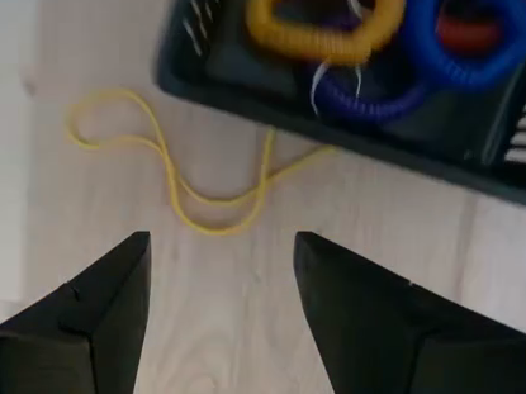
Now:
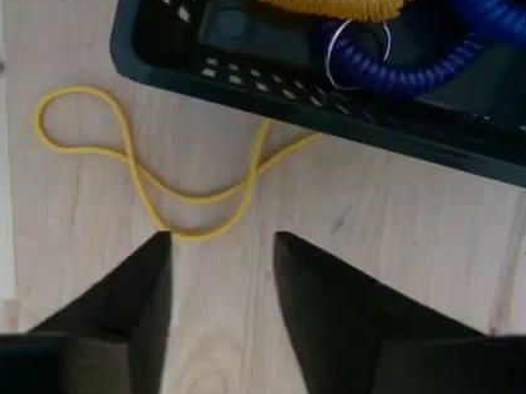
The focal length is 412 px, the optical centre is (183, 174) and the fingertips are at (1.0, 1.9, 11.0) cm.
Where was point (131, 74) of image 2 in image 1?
[166, 85]
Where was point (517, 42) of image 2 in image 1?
[455, 86]
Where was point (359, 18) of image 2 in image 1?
[337, 61]
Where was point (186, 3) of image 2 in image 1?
[200, 40]
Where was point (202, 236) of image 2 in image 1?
[219, 233]
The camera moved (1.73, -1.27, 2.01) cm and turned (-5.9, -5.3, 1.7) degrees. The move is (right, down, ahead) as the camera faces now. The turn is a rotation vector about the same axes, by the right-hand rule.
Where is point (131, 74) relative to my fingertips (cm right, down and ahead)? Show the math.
Same point in image 1: (166, 85)
Lens distortion: small
With the camera's turn undone = (166, 85) rotated by (5.9, 5.3, -1.7) degrees = (201, 39)
Shift in x = 201 - 131 = 70 px
Pixels from centre = 201 - 183 = 18 px
Depth = (focal length · move right - pixels from centre · move ahead) / shift = (412 · 1.73 - 18 · 2.01) / 70 = (712.76 - 36.18) / 70 = 676.58 / 70 = 9.7 cm
Right of the camera = (x - centre x) · depth / focal length = (131 - 183) · 9.7 / 412 = -1.2 cm
Down from the camera = (y - centre y) · depth / focal length = (74 - 174) · 9.7 / 412 = -2.4 cm
From the fingertips = (right, down, depth) - fingertips = (-1.2, -2.4, 9.7) - (1.0, 1.9, 11.0) = (-2.2, -4.3, -1.3) cm
Would closing now pinch that exact spot? no
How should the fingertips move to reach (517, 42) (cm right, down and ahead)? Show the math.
Same point in image 1: (455, 86)
Lens distortion: small
With the camera's turn undone = (455, 86) rotated by (5.9, 5.3, -1.7) degrees = (519, 23)
Shift in y = 23 - 42 = -19 px
Pixels from centre = 23 - 174 = -151 px
Depth = (focal length · move down - pixels from centre · move ahead) / shift = (412 · (-1.27) - (-151) · 2.01) / (-19) = (-523.24 - (-303.51)) / (-19) = -219.73 / (-19) = 11.6 cm
Right of the camera ≈ 9.6 cm
Down from the camera ≈ -3.7 cm
From the fingertips = (right, down, depth) - fingertips = (9.6, -3.7, 11.6) - (1.0, 1.9, 11.0) = (8.6, -5.6, 0.6) cm
Would closing now pinch that exact spot? no
